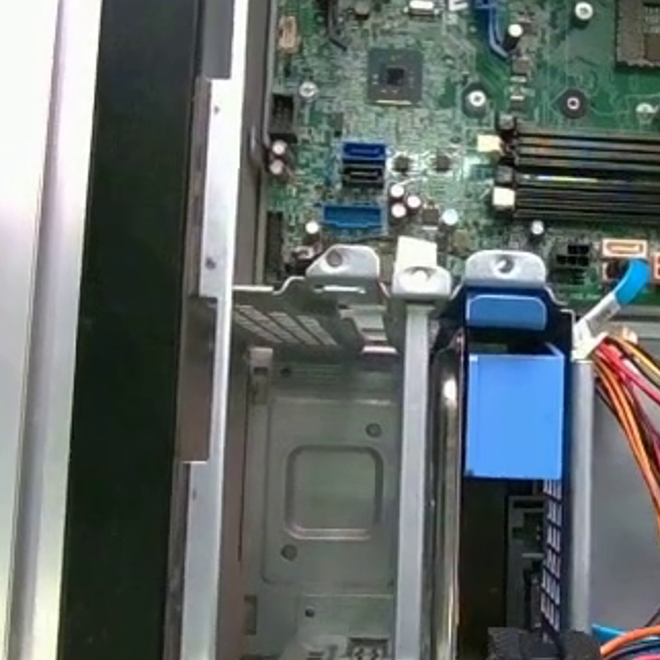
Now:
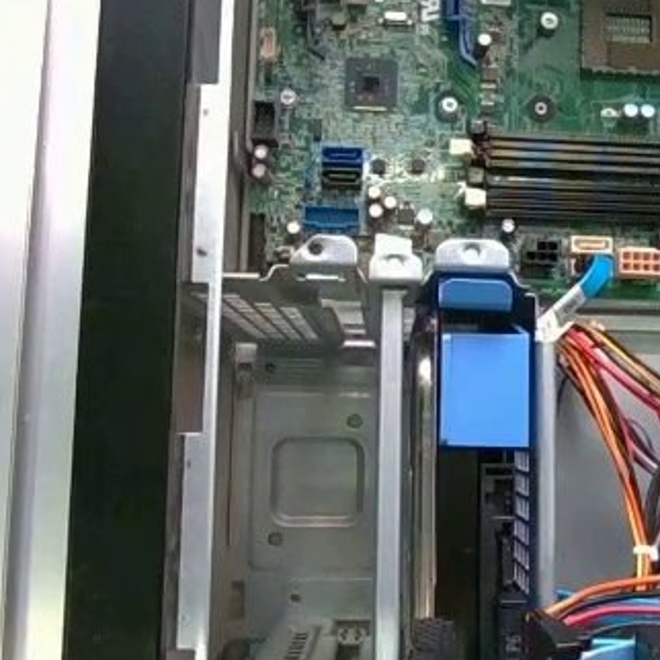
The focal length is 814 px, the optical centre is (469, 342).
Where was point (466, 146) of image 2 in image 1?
[494, 143]
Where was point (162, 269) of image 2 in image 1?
[168, 281]
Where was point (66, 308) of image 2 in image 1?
[76, 308]
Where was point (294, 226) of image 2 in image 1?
[313, 226]
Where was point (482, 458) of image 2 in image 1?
[511, 489]
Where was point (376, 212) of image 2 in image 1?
[399, 212]
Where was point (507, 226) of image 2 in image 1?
[536, 228]
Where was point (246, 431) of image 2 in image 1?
[261, 438]
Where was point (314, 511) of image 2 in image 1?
[330, 523]
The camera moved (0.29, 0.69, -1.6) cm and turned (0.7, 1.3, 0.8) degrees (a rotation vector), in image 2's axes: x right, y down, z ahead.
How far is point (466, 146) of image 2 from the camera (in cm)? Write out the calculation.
Match in image 1: (494, 143)
Lens distortion: small
With the camera's turn undone = (494, 143) rotated by (-0.7, -1.3, -0.8) degrees = (473, 153)
Disparity in x = 473 - 466 = 7 px, too small to triangulate
Estimated depth ≈ 32.8 cm
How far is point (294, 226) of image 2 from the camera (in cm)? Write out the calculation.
Match in image 1: (313, 226)
Lens distortion: small
With the camera's turn undone = (313, 226) rotated by (-0.7, -1.3, -0.8) degrees = (292, 238)
Disparity in y = 238 - 226 = 12 px
Pixels from centre = 238 - 342 = -104 px
Depth = (focal length * move down - pixels from centre * move ahead) / disparity = (814 * 0.69 - (-104) * (-1.6)) / 12 = (561.66 - 166.4) / 12 = 395.26 / 12 = 32.9 cm
